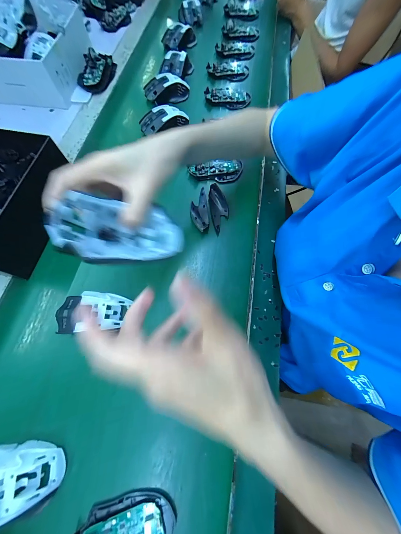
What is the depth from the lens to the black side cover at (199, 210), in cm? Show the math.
Edges: (202, 187), (207, 231)
True size across the view ≈ 8.6 cm
Apparent size = √((207 − 202)² + (231 − 187)²) = 44 px
Focal length ≈ 190 px
Distance from the camera = focal length × true size / apparent size = 190 × 8.6 / 44 = 37.1 cm
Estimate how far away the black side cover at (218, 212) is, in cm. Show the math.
Edges: (211, 184), (219, 233)
True size across the view ≈ 9.6 cm
Apparent size = √((219 − 211)² + (233 − 184)²) = 50 px
Distance from the camera = focal length × true size / apparent size = 190 × 9.6 / 50 = 36.5 cm
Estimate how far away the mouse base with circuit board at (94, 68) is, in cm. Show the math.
Edges: (105, 54), (89, 93)
True size across the view ≈ 10.8 cm
Apparent size = √((105 − 89)² + (93 − 54)²) = 42 px
Distance from the camera = focal length × true size / apparent size = 190 × 10.8 / 42 = 48.9 cm
